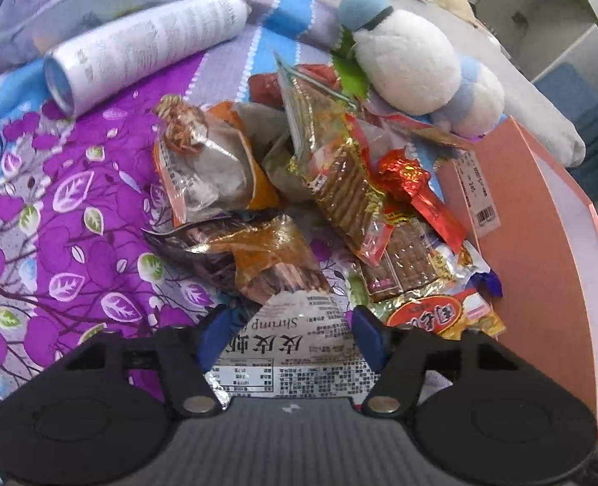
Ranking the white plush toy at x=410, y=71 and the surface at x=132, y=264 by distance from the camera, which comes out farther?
The white plush toy at x=410, y=71
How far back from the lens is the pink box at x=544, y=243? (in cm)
About 19.4 cm
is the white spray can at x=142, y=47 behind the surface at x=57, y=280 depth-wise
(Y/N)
Y
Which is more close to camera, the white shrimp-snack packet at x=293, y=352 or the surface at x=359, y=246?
The white shrimp-snack packet at x=293, y=352
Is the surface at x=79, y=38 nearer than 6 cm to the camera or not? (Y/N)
N
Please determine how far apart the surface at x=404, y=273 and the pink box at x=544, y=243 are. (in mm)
About 124 mm
